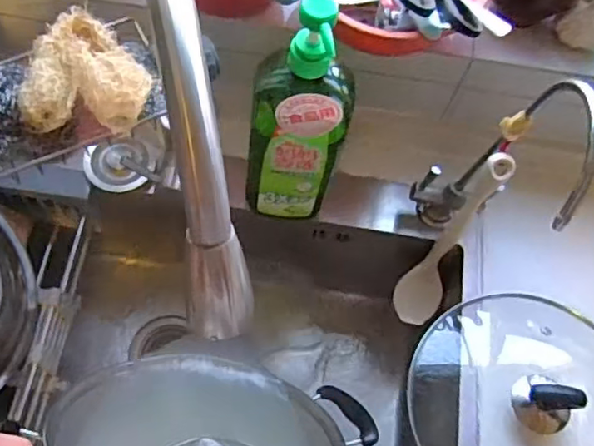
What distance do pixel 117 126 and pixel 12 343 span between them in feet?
1.090

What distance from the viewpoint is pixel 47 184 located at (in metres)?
0.696

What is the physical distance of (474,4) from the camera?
23.34 inches

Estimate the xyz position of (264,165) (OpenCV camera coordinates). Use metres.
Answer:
(-0.036, -0.054, 0.592)

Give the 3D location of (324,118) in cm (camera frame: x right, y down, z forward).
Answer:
(1.9, -8.8, 52.8)

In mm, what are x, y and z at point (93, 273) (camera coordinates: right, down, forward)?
(-294, 74, 818)

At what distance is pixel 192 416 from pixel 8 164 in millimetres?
308

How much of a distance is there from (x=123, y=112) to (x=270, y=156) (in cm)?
16.2

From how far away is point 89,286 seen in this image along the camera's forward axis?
0.815 metres

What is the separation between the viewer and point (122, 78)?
45.2cm

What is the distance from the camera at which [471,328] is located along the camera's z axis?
31.20 inches

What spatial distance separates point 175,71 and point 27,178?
1.510 ft

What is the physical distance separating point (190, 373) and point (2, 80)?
335 millimetres

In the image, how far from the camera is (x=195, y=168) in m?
0.340

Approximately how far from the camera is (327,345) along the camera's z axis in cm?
84.1

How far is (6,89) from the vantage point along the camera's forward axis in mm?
487

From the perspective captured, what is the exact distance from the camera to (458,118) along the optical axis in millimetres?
705
